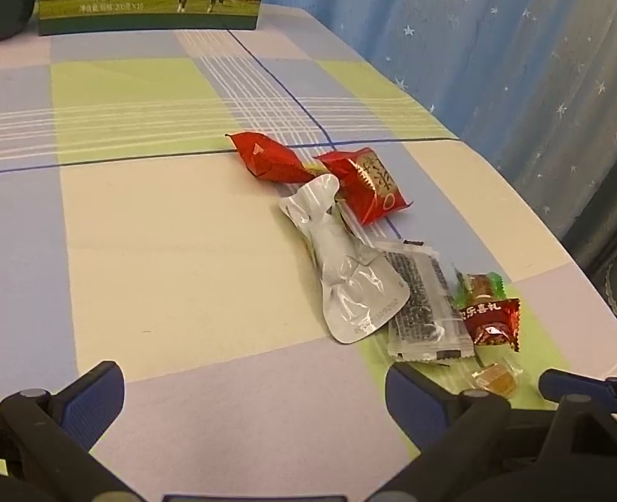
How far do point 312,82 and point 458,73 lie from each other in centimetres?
52.0

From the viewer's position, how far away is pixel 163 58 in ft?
1.45

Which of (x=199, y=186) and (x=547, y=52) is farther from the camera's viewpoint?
(x=547, y=52)

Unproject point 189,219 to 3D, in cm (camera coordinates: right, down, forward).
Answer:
(-7.4, -2.0, 29.1)

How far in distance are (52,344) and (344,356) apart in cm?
15.0

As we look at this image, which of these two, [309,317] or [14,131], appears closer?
[309,317]

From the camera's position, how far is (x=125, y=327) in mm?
224

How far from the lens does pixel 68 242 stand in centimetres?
25.0

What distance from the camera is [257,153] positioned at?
1.040 ft

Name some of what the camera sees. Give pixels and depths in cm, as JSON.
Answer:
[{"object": "silver pouch", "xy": [347, 264], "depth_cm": 27.0}]

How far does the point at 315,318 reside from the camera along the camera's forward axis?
10.33 inches

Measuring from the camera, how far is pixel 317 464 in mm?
201

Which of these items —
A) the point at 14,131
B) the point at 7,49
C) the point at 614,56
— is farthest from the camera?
the point at 614,56

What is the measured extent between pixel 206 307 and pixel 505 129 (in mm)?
995

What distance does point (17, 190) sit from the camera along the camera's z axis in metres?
0.27

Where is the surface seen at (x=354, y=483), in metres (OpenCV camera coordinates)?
(0.023, 0.106, 0.198)

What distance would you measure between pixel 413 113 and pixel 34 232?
15.38 inches

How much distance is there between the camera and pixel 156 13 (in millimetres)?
487
